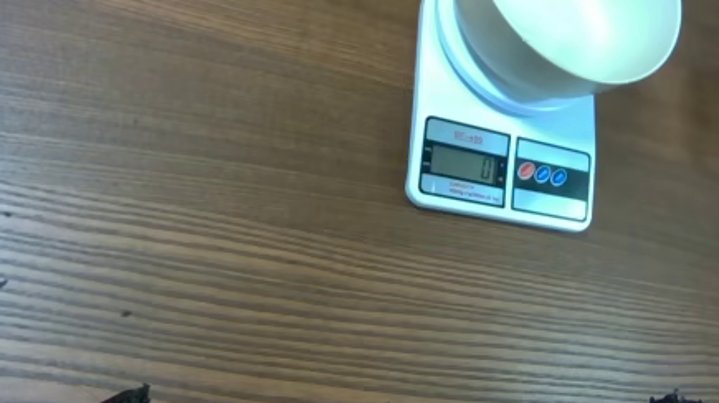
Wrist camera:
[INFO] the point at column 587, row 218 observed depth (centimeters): 39.6
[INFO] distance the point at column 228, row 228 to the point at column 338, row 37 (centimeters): 15.9
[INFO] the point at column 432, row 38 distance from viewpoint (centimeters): 39.0
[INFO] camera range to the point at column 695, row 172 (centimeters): 46.4
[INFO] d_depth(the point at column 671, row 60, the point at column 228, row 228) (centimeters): 14.9
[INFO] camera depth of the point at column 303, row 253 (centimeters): 35.0
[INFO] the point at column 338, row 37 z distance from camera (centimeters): 39.6
